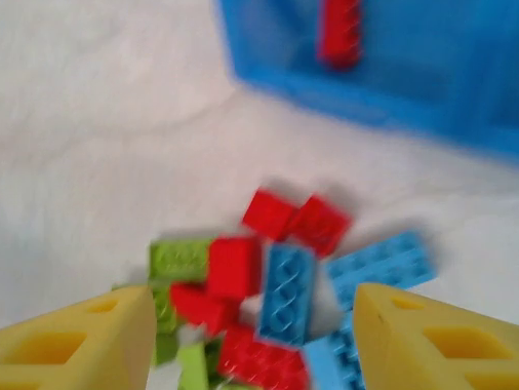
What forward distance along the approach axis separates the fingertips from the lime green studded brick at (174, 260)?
186 millimeters in the pointing direction.

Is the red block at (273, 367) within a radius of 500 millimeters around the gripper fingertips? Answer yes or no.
Yes.

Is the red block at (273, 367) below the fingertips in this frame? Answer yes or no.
Yes.

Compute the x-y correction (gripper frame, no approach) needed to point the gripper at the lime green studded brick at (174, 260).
Move the gripper 60 millimeters to the left and 149 millimeters down.

